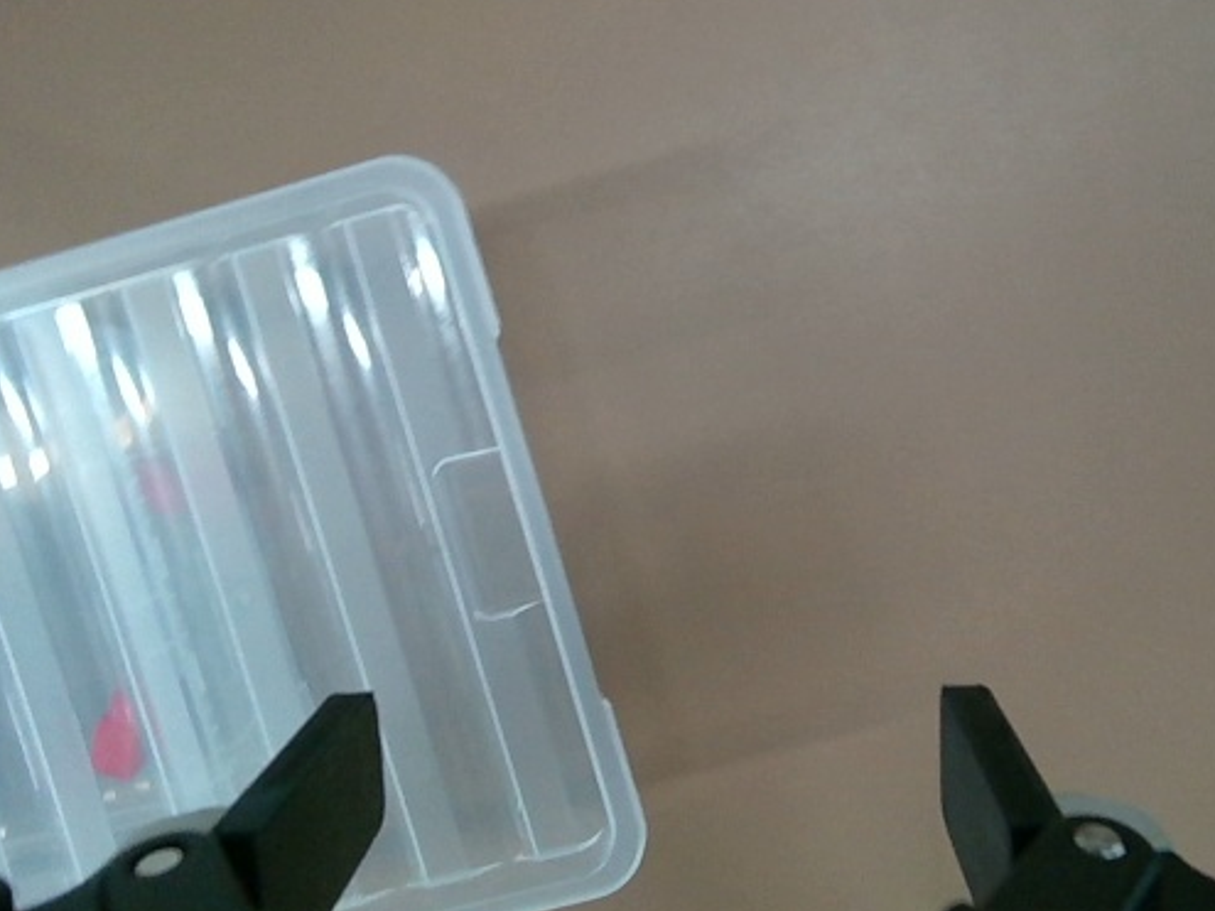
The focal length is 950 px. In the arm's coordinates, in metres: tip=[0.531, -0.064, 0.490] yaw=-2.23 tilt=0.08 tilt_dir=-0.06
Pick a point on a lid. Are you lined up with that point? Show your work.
Lid: at (231, 553)
Going straight down, the gripper lands at: (734, 408)
Offset right in the picture ≈ -0.260 m
Offset up in the picture ≈ -0.055 m
Picture right, in the arm's axes = (cos(yaw), sin(yaw)) = (cos(-2.23), sin(-2.23)) = (-0.612, -0.790)
Picture up, in the arm's axes = (-sin(yaw), cos(yaw)) = (0.790, -0.612)
Move = offset right * picture right + offset up * picture up = -0.260 * (-0.612, -0.790) + (-0.055) * (0.790, -0.612) = (0.116, 0.239) m
Target = tip + move = (0.531, -0.064) + (0.116, 0.239) = (0.647, 0.175) m
Length of the move = sqrt(0.116^2 + 0.239^2) = 0.266 m
Lined up (within 0.02 m)? 0.266 >= 0.02, so no
